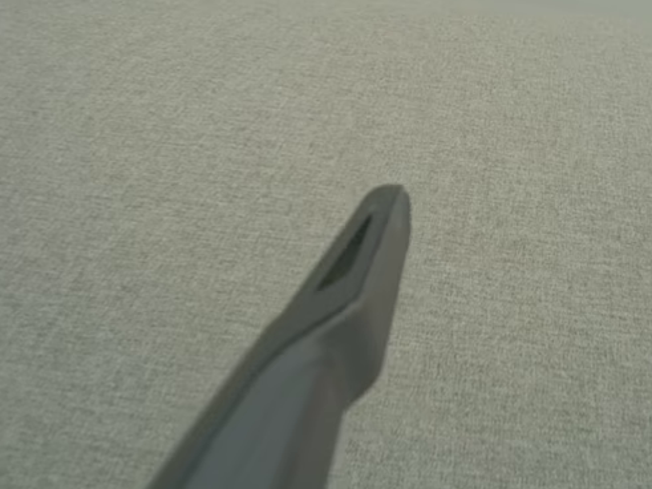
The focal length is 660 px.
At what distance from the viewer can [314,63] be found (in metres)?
0.36

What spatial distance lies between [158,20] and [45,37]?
0.06 metres

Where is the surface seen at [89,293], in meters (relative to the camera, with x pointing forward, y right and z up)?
(0.254, -0.077, -0.015)

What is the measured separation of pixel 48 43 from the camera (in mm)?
386

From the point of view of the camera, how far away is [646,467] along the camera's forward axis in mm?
190

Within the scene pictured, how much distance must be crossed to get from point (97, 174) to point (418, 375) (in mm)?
160

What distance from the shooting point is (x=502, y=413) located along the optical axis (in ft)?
0.68

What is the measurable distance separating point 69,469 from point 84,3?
30.6 cm

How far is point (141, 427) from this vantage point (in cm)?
22.1

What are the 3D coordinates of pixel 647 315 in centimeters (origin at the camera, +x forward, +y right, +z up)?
(22.3, 11.4, -2.8)

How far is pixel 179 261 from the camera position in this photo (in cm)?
26.1

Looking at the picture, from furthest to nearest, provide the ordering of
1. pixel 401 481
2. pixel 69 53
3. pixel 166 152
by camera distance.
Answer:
1. pixel 69 53
2. pixel 166 152
3. pixel 401 481

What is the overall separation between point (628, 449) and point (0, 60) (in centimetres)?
34.7

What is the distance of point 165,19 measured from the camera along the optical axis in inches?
16.03

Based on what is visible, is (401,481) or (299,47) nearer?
(401,481)

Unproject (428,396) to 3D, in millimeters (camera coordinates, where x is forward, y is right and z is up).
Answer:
(214, 32, -48)

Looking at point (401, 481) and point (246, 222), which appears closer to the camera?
point (401, 481)

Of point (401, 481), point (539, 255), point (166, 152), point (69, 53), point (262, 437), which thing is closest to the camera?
point (262, 437)

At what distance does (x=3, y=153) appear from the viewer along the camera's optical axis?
0.31 m

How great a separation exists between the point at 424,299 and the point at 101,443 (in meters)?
0.10

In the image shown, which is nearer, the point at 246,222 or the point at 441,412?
the point at 441,412

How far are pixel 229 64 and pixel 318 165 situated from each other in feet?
0.34

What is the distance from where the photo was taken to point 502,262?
247 mm
